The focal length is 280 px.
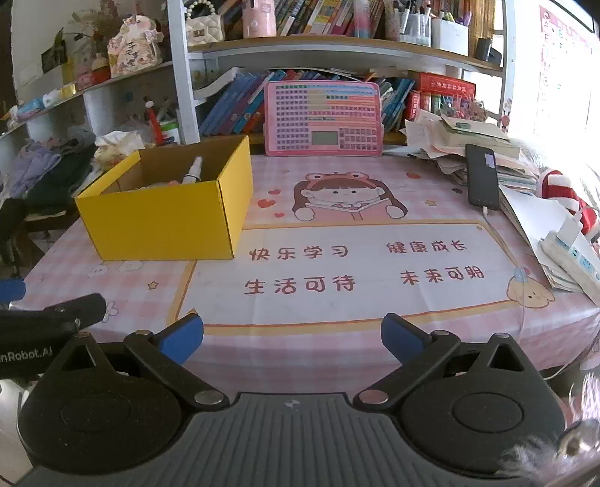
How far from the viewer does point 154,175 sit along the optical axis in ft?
1.707

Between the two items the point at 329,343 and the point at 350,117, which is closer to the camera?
the point at 329,343

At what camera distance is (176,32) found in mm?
523

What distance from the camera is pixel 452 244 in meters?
0.389

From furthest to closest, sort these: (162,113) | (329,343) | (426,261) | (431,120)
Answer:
(162,113) → (431,120) → (426,261) → (329,343)

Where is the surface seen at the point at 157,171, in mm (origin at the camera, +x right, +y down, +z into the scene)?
(-270, -162, 515)

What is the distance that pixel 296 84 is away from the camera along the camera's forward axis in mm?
664

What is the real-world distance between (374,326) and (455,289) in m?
0.131

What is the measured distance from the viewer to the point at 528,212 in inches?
17.08

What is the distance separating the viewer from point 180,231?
1.163 ft

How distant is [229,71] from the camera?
640mm

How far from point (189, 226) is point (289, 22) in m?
0.651

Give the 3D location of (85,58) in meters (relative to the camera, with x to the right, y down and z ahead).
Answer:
(-0.811, -0.762, 0.691)

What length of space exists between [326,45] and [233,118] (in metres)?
0.351

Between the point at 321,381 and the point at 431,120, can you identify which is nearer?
the point at 321,381

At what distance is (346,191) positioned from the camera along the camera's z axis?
21.04 inches

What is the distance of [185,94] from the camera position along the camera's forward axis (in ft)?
2.095

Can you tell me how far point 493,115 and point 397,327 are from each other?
0.901 metres

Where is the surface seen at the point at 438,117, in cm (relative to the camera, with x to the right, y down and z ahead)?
(43.5, -38.7, 67.4)

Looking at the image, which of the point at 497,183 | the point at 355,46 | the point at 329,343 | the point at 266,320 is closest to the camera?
the point at 329,343

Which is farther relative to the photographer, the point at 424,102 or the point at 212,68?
the point at 212,68

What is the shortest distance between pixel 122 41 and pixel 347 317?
2.850 feet

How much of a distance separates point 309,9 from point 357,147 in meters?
0.428
